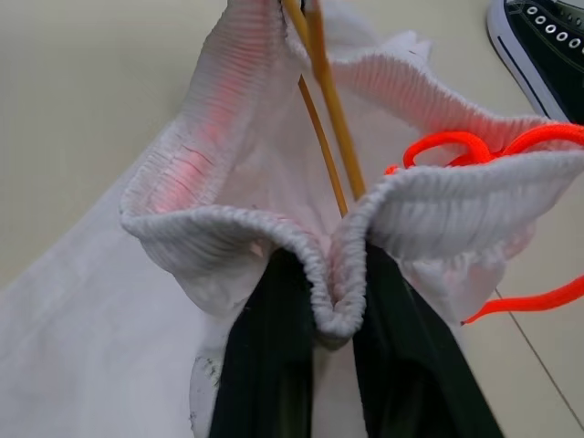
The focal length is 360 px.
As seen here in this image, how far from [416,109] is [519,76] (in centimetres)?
39.4

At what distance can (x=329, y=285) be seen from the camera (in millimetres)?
70

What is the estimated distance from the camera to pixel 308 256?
67 mm

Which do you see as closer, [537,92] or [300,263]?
[300,263]

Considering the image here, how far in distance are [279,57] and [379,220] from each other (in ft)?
0.284

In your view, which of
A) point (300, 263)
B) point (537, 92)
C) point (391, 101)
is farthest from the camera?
point (537, 92)

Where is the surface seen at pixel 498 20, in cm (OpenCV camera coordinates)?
(25.6, -24.2, 43.4)

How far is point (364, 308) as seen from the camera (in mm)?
64

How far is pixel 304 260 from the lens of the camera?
0.222ft

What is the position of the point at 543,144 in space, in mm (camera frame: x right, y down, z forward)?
(73, -21, 102)

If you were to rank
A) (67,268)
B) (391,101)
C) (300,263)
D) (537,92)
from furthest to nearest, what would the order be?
(537,92) > (67,268) > (391,101) > (300,263)

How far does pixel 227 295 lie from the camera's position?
0.106 m

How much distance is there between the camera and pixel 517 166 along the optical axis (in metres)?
0.082

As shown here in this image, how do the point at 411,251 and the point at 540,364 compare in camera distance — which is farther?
the point at 540,364

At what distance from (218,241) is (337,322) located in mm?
33

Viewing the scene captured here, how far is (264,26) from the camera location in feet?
0.416

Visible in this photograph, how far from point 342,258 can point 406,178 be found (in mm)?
21

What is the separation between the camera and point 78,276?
0.646 ft

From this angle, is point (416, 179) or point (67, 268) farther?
point (67, 268)

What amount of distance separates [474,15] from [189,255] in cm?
53.4

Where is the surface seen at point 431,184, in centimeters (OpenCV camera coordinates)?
(2.9, -0.7, 7.4)

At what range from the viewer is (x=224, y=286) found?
0.342 feet
